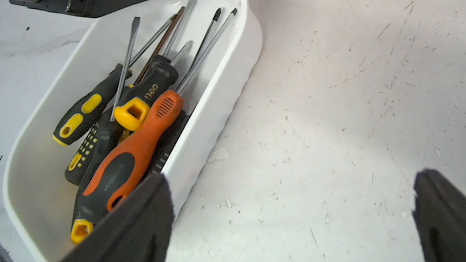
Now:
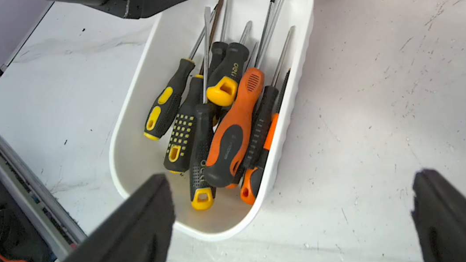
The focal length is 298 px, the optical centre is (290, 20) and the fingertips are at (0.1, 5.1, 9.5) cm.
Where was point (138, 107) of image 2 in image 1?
[54, 113]
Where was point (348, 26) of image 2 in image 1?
[319, 13]
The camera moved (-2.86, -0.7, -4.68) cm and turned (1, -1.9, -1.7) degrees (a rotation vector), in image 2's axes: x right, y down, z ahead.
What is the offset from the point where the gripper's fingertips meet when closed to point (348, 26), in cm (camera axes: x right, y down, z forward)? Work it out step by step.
Match in image 1: (319, 13)
Lens distortion: small
With the camera's turn undone = (319, 13) rotated by (-1, 1.9, 1.7) degrees = (329, 19)
Disparity in x = 329 − 348 = -19 px
Pixels from centre = 329 − 290 = 39 px
Depth = (focal length × move right − pixels from centre × move ahead) / disparity = (298 × (-2.86) − 39 × (-4.68)) / (-19) = (-852.28 − (-182.52)) / (-19) = -669.76 / (-19) = 35.3 cm
Right of the camera = (x − centre x) × depth / focal length = (348 − 290) × 35.3 / 298 = 6.9 cm
Down from the camera = (y − centre y) × depth / focal length = (26 − 20) × 35.3 / 298 = 0.7 cm
From the fingertips = (right, down, depth) − fingertips = (6.9, 0.7, 35.3) − (0.1, 5.1, 9.5) = (6.8, -4.4, 25.8) cm
Between the fingers? no
